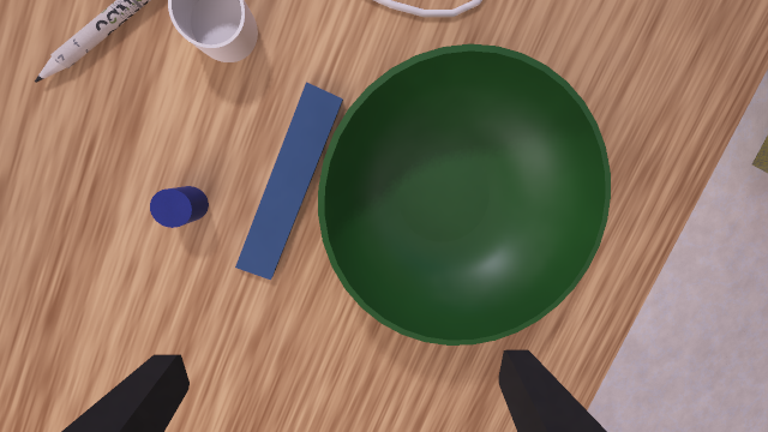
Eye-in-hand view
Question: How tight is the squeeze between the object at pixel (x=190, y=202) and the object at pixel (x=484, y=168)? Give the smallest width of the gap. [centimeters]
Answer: 7.1

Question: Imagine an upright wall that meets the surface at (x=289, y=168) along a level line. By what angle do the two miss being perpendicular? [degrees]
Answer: 0

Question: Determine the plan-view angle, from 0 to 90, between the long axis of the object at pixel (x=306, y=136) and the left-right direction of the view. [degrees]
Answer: 67

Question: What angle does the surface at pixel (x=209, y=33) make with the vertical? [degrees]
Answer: 90

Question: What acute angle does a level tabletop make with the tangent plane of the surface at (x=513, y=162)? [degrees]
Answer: 34

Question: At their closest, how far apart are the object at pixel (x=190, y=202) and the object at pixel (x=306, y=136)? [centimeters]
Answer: 2.7

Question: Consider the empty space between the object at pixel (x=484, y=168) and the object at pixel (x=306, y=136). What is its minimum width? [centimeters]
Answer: 2.2

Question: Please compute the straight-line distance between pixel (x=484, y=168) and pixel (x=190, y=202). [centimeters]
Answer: 16.7

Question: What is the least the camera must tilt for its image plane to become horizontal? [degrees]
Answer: 11

